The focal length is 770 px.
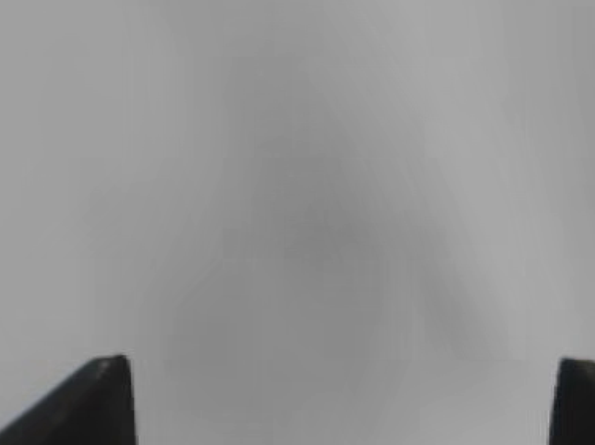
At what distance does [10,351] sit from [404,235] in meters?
0.119

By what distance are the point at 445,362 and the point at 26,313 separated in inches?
4.84

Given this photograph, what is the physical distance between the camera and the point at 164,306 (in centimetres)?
22.6

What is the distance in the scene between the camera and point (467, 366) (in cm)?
22.2

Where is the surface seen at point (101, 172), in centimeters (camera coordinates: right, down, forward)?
(-5.8, -1.5, 23.3)

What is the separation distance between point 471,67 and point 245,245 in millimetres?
85

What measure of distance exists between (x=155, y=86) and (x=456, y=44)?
9.1cm

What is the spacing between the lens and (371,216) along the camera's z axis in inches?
8.66

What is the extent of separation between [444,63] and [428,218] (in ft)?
0.152

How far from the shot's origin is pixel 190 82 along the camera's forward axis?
0.232 m

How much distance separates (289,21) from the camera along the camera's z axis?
0.229 metres

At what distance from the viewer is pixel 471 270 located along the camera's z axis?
221 millimetres

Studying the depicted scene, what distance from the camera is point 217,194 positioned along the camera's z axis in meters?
0.227

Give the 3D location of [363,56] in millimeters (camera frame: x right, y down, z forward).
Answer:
(19, -49, 225)

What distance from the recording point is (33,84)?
0.782 ft

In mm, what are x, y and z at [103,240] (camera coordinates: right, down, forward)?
(-57, 5, 230)

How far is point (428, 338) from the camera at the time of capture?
8.74 inches

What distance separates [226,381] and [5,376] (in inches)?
2.56
